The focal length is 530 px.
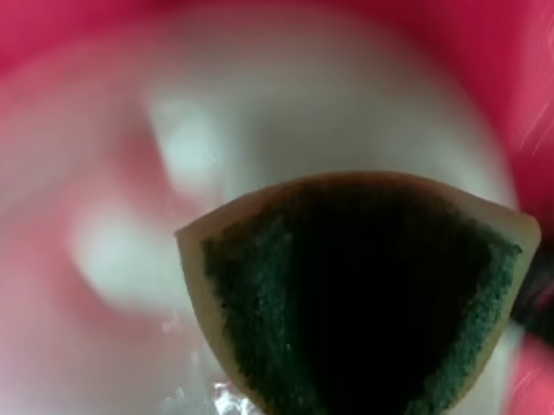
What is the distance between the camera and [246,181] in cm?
11.8

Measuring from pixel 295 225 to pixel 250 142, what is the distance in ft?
0.156

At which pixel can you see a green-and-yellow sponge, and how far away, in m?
(357, 297), 0.069 m

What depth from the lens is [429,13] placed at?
13.1 cm

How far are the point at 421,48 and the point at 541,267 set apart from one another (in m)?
0.070

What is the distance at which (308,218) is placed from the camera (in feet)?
0.235

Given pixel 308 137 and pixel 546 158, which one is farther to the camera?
pixel 546 158

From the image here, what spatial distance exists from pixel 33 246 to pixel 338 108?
68 millimetres

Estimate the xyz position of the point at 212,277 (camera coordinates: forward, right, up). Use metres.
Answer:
(0.068, -0.008, -0.009)

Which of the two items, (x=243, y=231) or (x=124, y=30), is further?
(x=124, y=30)

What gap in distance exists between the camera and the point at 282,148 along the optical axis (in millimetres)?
120

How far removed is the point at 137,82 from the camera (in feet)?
0.329

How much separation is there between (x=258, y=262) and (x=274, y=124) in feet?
0.178

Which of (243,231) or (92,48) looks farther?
(92,48)

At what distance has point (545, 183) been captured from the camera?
173 millimetres

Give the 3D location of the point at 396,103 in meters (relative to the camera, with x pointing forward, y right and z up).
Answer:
(0.130, 0.030, 0.026)

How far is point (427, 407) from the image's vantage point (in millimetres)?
65

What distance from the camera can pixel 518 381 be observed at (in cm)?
20.6
